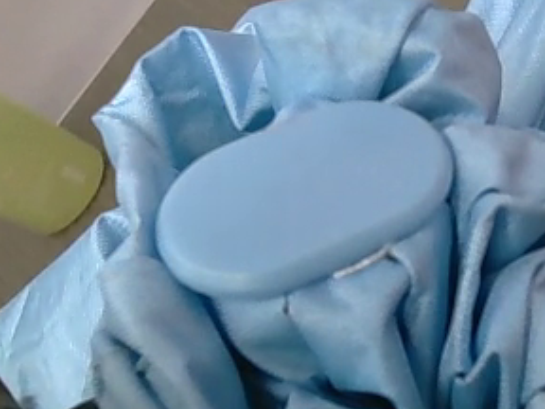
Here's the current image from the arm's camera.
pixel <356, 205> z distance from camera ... 3.0 in
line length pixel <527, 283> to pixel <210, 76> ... 1.9 in
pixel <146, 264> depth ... 3.1 in
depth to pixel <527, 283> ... 2.8 in
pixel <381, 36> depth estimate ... 3.5 in
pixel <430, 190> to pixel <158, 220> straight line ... 1.2 in
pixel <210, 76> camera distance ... 3.8 in
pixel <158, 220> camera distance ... 3.2 in
